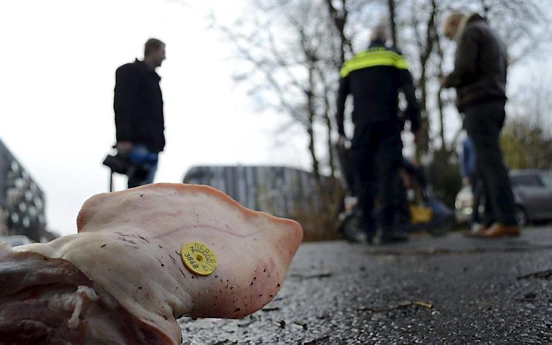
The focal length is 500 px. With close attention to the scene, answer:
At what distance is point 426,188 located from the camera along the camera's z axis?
26.2 feet

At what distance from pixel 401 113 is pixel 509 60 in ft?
40.1

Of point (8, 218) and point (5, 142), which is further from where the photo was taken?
point (8, 218)

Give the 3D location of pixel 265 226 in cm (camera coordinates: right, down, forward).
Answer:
(-2, 11, 105)

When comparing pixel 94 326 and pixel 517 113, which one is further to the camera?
pixel 517 113

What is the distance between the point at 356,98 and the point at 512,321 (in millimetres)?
3468

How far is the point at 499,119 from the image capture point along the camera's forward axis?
3902 mm

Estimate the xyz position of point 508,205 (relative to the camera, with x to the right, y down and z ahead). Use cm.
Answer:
(183, 26, 391)

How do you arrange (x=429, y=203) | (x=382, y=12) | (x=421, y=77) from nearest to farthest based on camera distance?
(x=429, y=203), (x=382, y=12), (x=421, y=77)

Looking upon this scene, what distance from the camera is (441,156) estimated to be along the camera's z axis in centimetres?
1571

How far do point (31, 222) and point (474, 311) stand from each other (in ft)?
6.88

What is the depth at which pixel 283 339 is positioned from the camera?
1208 mm

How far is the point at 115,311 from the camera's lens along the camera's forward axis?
690mm

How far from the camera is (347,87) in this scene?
4738 mm

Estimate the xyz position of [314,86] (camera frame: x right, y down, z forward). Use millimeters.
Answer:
(1167, -2606, 15016)

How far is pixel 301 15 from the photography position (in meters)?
14.1

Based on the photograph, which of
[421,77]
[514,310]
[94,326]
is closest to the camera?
[94,326]

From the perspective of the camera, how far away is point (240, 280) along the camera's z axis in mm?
928

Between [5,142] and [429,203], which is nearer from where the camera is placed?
[5,142]

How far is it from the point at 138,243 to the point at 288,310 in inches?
36.8

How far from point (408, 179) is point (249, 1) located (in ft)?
22.2

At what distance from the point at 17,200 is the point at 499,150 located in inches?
134

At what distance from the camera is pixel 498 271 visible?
6.93ft
